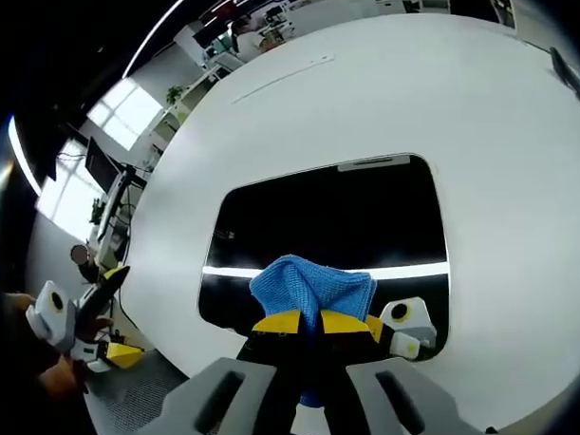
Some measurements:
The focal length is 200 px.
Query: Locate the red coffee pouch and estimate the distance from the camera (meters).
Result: I can't answer that: there isn't a red coffee pouch in the photo.
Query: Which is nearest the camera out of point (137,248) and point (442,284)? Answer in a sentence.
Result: In the depth comparison of point (137,248) and point (442,284), the closer one is point (442,284).
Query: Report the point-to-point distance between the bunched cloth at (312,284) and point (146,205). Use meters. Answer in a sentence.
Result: In the real scene, the bunched cloth at (312,284) and point (146,205) are separated by 0.598m, point to point.
